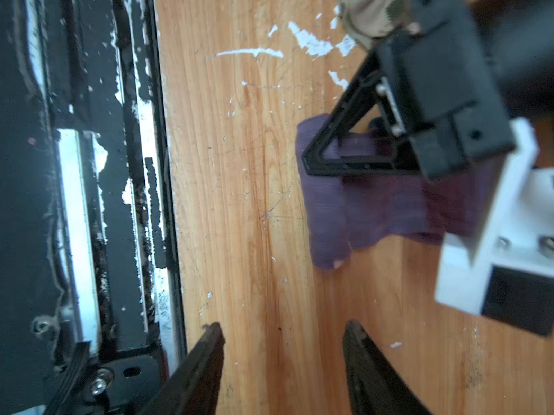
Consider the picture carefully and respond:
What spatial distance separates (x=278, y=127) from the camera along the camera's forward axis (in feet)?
0.589

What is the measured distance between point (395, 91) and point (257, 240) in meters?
0.129

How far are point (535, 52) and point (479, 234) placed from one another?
68mm

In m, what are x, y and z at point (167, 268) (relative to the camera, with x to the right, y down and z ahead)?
(-0.080, 0.042, 0.176)

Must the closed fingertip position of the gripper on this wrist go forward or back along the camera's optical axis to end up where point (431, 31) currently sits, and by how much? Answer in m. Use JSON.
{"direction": "back", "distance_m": 0.017}

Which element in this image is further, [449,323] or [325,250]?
[449,323]

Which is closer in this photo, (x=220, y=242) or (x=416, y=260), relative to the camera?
(x=220, y=242)

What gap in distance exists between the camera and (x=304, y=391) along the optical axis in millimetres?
200

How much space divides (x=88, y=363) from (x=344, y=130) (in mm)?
227

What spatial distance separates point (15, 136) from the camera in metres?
0.151

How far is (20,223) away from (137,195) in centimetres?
6.8

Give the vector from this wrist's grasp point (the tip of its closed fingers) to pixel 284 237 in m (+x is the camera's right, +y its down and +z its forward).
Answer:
(0.004, -0.026, 0.091)

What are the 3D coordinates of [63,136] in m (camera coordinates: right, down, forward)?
(-0.140, -0.044, 0.157)

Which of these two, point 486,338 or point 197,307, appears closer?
point 197,307

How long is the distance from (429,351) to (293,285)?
154 mm

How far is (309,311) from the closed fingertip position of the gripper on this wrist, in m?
0.108

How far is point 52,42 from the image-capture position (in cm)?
15.2

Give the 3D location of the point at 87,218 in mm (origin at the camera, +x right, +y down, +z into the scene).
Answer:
(-129, 7, 164)

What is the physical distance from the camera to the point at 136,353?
0.177 meters

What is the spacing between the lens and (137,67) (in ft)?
0.534

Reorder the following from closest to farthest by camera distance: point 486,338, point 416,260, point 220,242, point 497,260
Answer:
point 497,260, point 220,242, point 416,260, point 486,338

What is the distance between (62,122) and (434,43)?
0.211 metres

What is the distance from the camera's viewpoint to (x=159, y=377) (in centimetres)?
17.5

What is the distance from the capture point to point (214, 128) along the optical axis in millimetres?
171

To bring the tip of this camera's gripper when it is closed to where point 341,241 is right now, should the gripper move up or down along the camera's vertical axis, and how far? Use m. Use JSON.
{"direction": "up", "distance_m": 0.026}

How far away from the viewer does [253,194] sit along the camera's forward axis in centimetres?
18.0

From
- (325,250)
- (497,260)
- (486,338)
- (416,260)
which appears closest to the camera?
(497,260)
